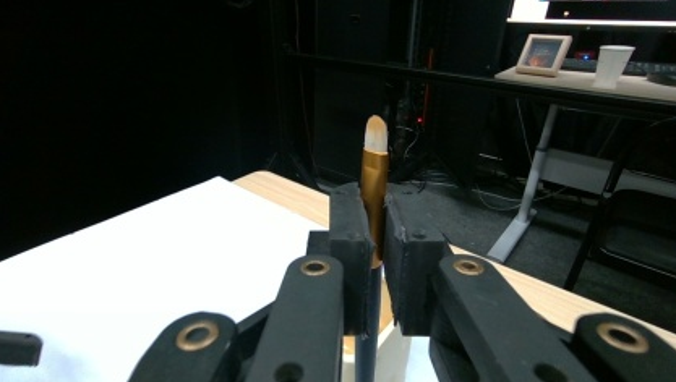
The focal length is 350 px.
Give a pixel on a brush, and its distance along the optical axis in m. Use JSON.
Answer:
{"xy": [373, 159], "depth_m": 0.096}

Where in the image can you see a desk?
(595, 83)

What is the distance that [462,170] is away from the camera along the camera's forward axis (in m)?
1.90

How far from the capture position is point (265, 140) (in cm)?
169.3

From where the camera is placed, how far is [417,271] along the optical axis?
0.08m

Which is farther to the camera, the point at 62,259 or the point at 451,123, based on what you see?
the point at 451,123

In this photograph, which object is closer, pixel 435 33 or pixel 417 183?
pixel 435 33

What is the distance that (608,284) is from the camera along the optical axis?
1319 mm

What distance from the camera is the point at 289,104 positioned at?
154.7 centimetres

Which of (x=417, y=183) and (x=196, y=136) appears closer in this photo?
(x=196, y=136)

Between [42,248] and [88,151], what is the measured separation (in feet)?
2.62

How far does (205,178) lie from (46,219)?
1.945ft

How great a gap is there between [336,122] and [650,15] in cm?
117.8

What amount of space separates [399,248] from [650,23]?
1559 millimetres

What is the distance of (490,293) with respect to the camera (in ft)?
0.20

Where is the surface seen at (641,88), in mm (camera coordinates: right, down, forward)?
(813, -277, 934)

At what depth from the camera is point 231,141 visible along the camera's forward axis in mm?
1644

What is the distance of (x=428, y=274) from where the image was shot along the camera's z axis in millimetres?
77

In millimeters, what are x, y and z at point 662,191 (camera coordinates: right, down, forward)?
(1127, 2, 1212)
